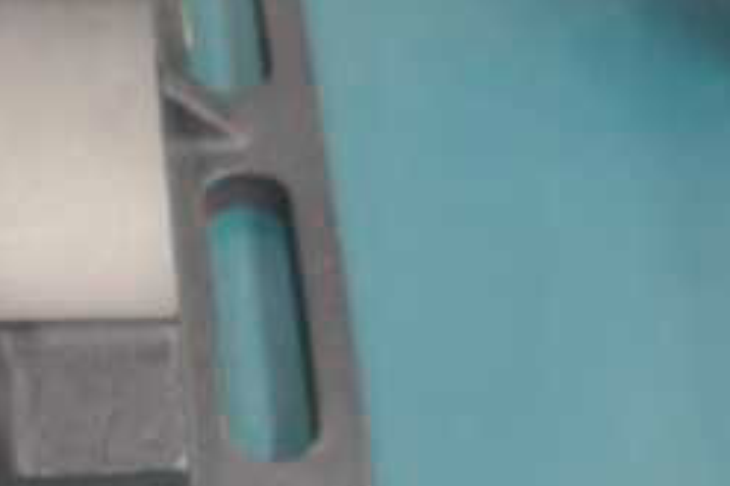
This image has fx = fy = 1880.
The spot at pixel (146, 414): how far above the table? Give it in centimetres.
3.0
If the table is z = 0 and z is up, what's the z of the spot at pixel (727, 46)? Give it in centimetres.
0.0
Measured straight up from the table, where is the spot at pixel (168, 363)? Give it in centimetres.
3.1
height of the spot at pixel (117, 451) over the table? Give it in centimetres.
3.0
